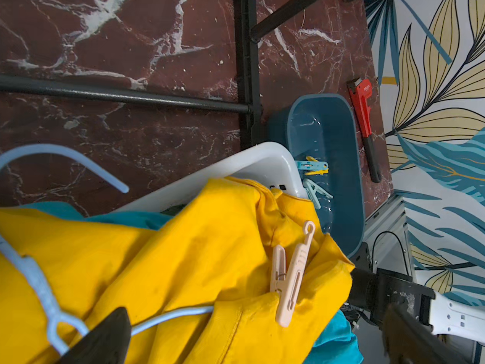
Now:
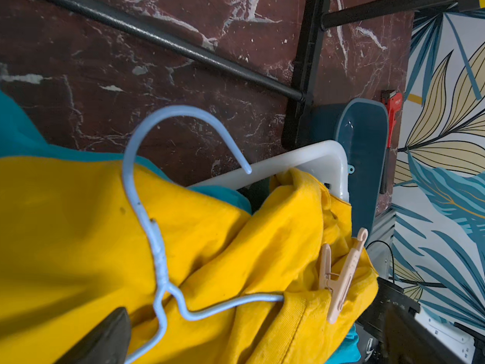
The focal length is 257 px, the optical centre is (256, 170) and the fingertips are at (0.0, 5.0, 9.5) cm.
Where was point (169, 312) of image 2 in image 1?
[71, 341]
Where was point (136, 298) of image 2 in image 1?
[31, 333]
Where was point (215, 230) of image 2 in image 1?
[106, 253]
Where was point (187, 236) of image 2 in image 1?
[71, 264]
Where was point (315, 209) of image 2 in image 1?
[237, 211]
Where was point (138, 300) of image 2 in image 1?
[34, 334]
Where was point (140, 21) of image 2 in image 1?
[60, 82]
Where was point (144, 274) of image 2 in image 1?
[28, 308]
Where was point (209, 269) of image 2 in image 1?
[110, 293]
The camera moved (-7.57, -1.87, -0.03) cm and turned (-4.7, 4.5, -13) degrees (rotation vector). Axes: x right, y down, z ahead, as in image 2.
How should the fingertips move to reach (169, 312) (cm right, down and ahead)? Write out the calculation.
Match in image 1: (71, 341)
Lens distortion: small
With the camera's turn undone = (71, 341) rotated by (4.7, -4.5, 13) degrees = (15, 274)
Disparity in x = 15 - 169 = -154 px
Pixels from centre = 15 - 256 = -241 px
Depth = (focal length * move right - pixels from centre * move ahead) / disparity = (257 * (-7.57) - (-241) * (-0.03)) / (-154) = (-1945.49 - 7.23) / (-154) = -1952.72 / (-154) = 12.7 cm
Right of the camera ~ -4.3 cm
Down from the camera ~ 6.5 cm
From the fingertips = (right, down, depth) - fingertips = (-4.3, 6.5, 12.7) - (0.0, 5.0, 9.5) = (-4.3, 1.5, 3.2) cm
If I closed now, would that point be between the fingertips? no
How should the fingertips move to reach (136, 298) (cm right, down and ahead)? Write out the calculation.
Match in image 1: (31, 333)
Lens distortion: small
With the camera's turn undone = (31, 333) rotated by (4.7, -4.5, 13) degrees = (-28, 259)
Disparity in x = -28 - 136 = -164 px
Pixels from centre = -28 - 256 = -284 px
Depth = (focal length * move right - pixels from centre * move ahead) / disparity = (257 * (-7.57) - (-284) * (-0.03)) / (-164) = (-1945.49 - 8.52) / (-164) = -1954.01 / (-164) = 11.9 cm
Right of the camera ~ -5.6 cm
Down from the camera ~ 5.6 cm
From the fingertips = (right, down, depth) - fingertips = (-5.6, 5.6, 11.9) - (0.0, 5.0, 9.5) = (-5.6, 0.6, 2.4) cm
If I closed now, would that point be between the fingertips? no
